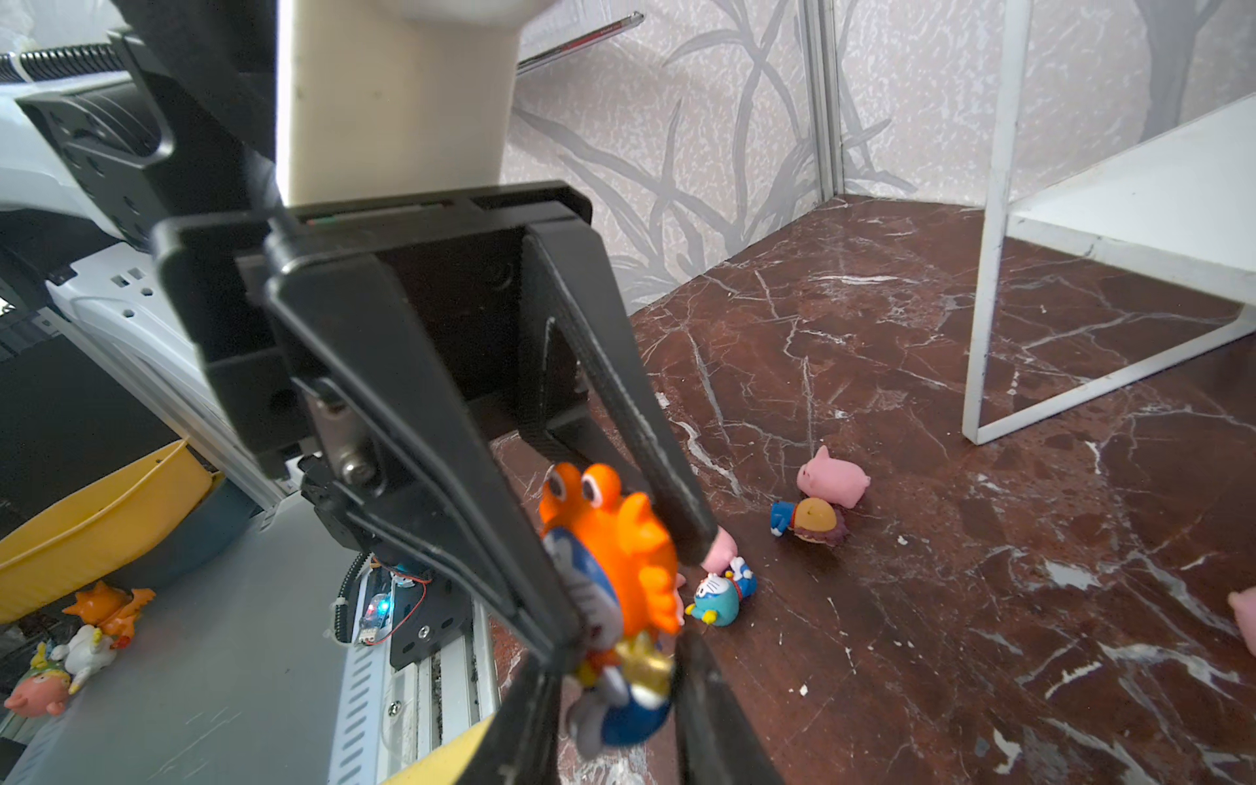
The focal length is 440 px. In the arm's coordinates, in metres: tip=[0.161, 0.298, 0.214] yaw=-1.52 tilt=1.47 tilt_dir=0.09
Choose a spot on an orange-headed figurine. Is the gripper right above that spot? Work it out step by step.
Orange-headed figurine: pixel (608, 543)
Going straight down, the gripper lands at: (606, 648)
Gap right in the image ~ 0.011 m
Gap up in the image ~ 0.001 m
Image right, in the arm's axes = (cos(yaw), sin(yaw)) = (cos(-1.52), sin(-1.52)) = (0.051, -0.999)
Image up, in the arm's axes = (-sin(yaw), cos(yaw)) = (0.999, 0.051)
Move = gap right * image right + gap up * image up = 0.011 * (0.051, -0.999) + 0.001 * (0.999, 0.051) = (0.002, -0.011) m
Target = tip + move = (0.161, 0.298) + (0.002, -0.011) = (0.163, 0.287) m
Length of the move = sqrt(0.002**2 + (-0.011)**2) = 0.011 m
Lined up (within 0.02 m)? 0.011 < 0.02, so yes
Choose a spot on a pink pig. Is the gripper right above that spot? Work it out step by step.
Pink pig: pixel (835, 481)
Going straight down, the gripper lands at: (606, 648)
Gap right in the image ~ 0.108 m
Gap up in the image ~ 0.183 m
Image right, in the arm's axes = (cos(yaw), sin(yaw)) = (cos(-1.52), sin(-1.52)) = (0.051, -0.999)
Image up, in the arm's axes = (-sin(yaw), cos(yaw)) = (0.999, 0.051)
Move = gap right * image right + gap up * image up = 0.108 * (0.051, -0.999) + 0.183 * (0.999, 0.051) = (0.188, -0.099) m
Target = tip + move = (0.161, 0.298) + (0.188, -0.099) = (0.349, 0.199) m
Length of the move = sqrt(0.188**2 + (-0.099)**2) = 0.212 m
Lined up (within 0.02 m)? 0.212 >= 0.02, so no
